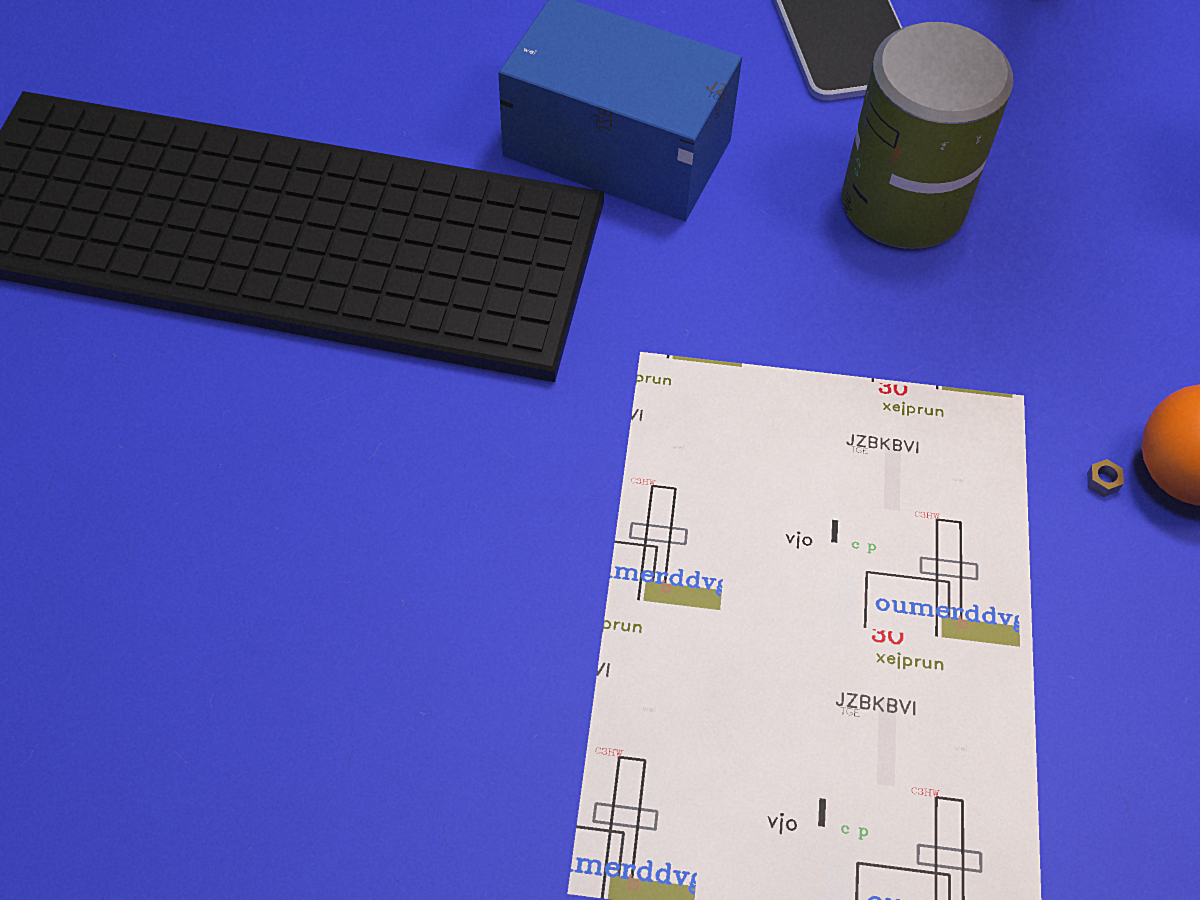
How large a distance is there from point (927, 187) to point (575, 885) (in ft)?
1.355

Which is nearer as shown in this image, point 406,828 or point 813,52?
point 406,828

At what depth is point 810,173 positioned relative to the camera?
870mm

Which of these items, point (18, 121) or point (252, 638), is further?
point (18, 121)

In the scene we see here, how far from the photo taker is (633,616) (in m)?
0.716

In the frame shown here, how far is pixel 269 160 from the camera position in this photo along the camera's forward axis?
2.768 feet

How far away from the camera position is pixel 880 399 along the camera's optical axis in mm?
786

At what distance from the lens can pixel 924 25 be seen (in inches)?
30.74

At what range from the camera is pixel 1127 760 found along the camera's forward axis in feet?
2.241

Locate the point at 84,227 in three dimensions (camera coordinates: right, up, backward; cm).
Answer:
(-28.9, 12.5, -81.5)

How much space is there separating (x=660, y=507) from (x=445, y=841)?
0.201 meters

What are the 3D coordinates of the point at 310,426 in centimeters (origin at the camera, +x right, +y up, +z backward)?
(-15.3, 1.2, -76.9)

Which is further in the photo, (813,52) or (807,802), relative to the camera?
(813,52)

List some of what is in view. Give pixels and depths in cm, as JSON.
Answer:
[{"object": "can", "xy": [925, 133], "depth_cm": 75.9}]

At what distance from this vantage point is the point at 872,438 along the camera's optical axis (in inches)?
30.43

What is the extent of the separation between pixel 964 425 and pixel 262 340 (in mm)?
384

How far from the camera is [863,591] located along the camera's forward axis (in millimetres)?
726

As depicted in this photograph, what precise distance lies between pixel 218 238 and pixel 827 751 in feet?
1.420
